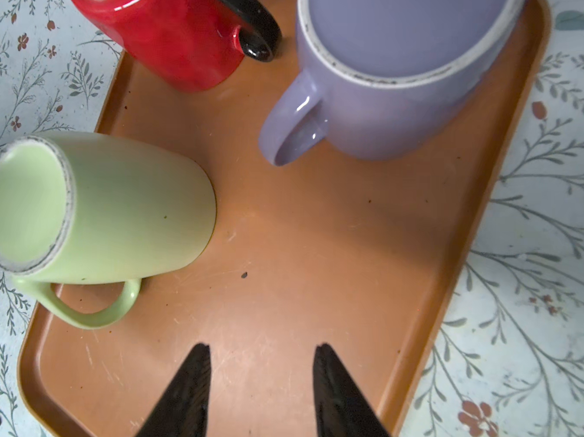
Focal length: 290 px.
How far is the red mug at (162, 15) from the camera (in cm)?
15.4
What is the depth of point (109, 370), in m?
0.23
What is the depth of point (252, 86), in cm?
21.0
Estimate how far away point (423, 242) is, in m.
0.17
